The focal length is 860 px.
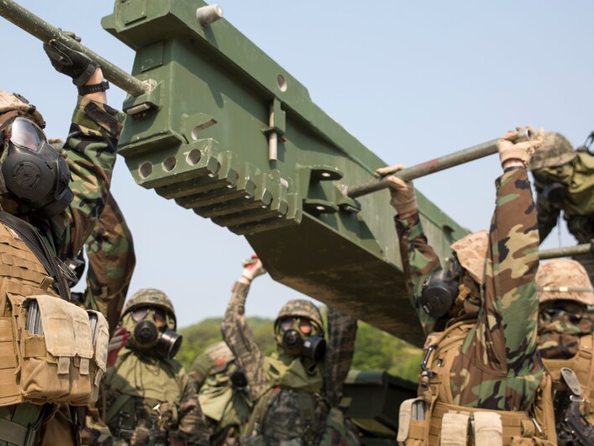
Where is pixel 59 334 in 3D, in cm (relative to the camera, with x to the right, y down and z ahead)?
(-82, 38, 294)

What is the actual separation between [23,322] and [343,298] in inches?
147

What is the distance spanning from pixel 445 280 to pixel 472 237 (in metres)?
0.33

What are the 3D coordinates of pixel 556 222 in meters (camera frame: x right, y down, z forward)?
(2.37, -0.01, 7.96)

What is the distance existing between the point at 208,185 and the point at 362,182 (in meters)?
1.74

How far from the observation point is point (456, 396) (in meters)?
4.63

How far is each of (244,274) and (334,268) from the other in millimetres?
3215

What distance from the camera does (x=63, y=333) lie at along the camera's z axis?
116 inches

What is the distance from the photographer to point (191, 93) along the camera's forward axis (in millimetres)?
4107

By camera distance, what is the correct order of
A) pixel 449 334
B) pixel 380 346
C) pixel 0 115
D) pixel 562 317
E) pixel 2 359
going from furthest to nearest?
pixel 380 346 > pixel 562 317 > pixel 449 334 > pixel 0 115 > pixel 2 359

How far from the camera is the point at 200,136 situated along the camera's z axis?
4.11 metres

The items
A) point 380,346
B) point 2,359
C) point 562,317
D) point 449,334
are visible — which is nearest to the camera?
point 2,359

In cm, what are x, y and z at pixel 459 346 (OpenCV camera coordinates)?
(89, 68, 477)

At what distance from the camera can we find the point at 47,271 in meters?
3.23

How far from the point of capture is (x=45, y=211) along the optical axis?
3388 millimetres

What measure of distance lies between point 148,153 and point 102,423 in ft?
10.0

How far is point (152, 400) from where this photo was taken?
7.08 meters

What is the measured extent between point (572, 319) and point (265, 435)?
372 centimetres

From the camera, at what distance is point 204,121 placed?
4.07m

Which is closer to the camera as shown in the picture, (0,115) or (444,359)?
(0,115)

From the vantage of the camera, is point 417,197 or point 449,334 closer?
point 449,334

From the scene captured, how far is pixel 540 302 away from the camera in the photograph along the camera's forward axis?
599 cm
